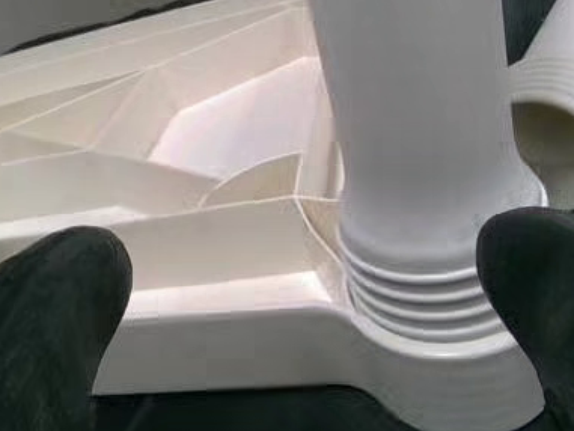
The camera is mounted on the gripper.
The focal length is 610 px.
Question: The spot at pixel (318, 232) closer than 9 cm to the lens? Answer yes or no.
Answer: no

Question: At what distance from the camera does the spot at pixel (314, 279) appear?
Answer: 17.4 cm

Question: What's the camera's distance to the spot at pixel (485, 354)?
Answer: 13.9 cm

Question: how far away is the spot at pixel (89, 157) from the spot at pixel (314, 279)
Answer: 11.9 cm

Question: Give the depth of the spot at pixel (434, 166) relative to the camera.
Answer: 12.6 cm

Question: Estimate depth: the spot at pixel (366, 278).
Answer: 14.9 cm

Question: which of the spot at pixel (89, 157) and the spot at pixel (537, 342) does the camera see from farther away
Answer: the spot at pixel (89, 157)

